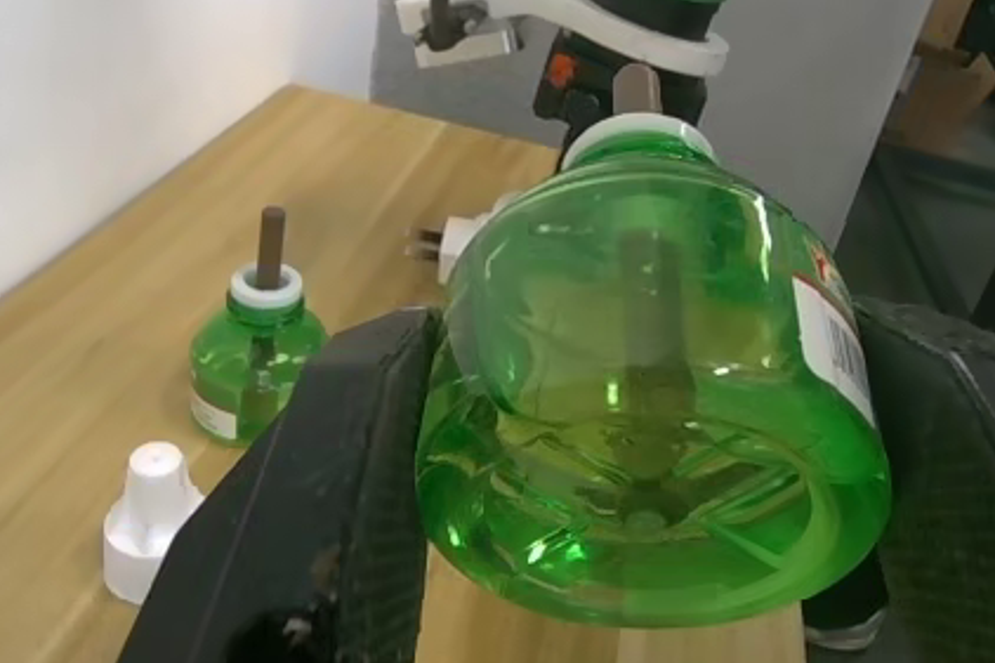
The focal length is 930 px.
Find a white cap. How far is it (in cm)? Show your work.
Pixel: (159, 501)
Edges: (119, 595), (178, 448)
Size in pixels = √((178 − 119)² + (595 − 448)²) = 158 px
True size ≈ 4.0 cm
Distance = focal length × true size / size in pixels = 930 × 4.0 / 158 = 23.5 cm
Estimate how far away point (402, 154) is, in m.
0.479
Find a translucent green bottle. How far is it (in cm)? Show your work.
Pixel: (651, 449)
Edges: (424, 425), (854, 328)
Size in pixels = √((854 − 424)² + (425 − 328)²) = 441 px
True size ≈ 4.0 cm
Distance = focal length × true size / size in pixels = 930 × 4.0 / 441 = 8.4 cm
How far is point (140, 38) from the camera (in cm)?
36.1
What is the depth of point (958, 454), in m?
0.071
